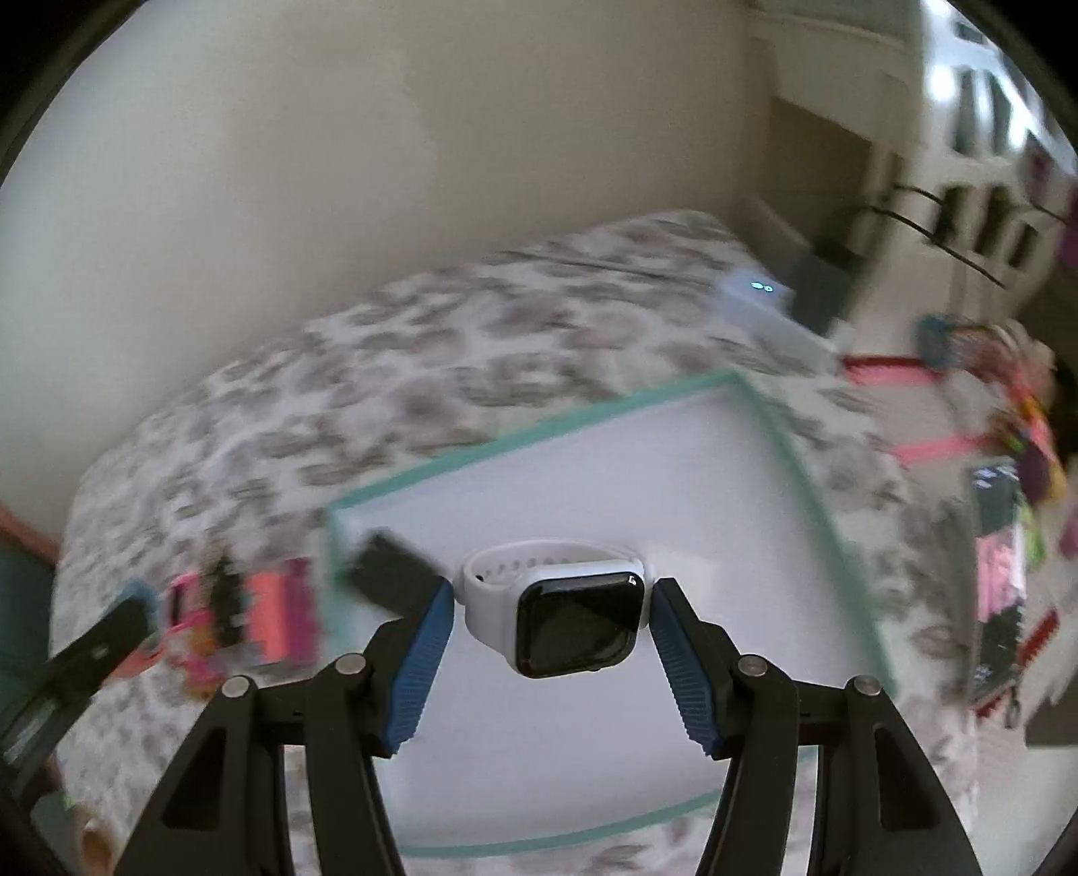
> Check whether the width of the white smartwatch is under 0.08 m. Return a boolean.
true
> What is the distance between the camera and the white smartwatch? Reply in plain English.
The white smartwatch is at a depth of 0.10 m.
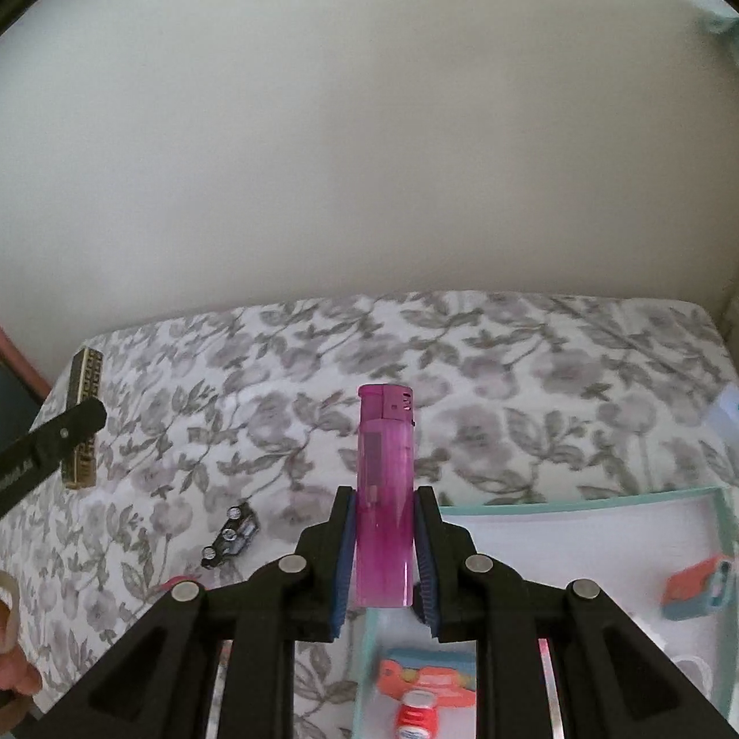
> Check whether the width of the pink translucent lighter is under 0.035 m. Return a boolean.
true
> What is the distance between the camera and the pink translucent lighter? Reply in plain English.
The pink translucent lighter is at a depth of 0.12 m.
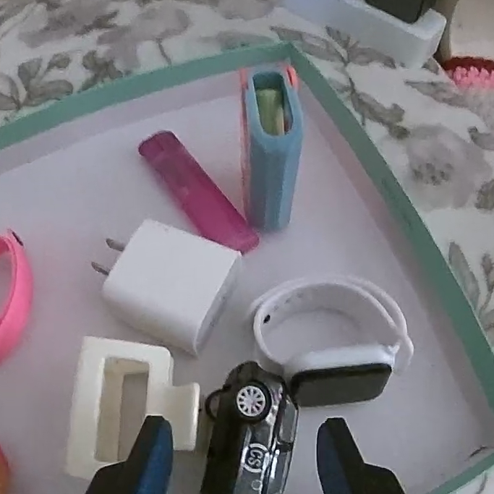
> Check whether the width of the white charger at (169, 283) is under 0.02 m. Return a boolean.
false
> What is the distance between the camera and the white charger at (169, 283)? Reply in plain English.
The white charger at (169, 283) is at a depth of 0.17 m.
